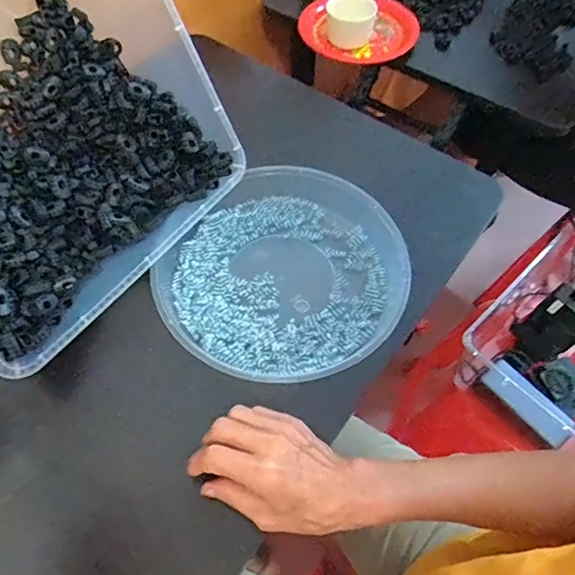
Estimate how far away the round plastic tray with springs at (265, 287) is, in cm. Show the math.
Endpoints: (149, 274), (412, 274)
Actual size ≈ 25.4 cm
Apparent size = 412 - 149 = 263 px
Focal length ≈ 490 px
Depth = focal length * actual size / apparent size = 490 * 25.4 / 263 = 47.3 cm
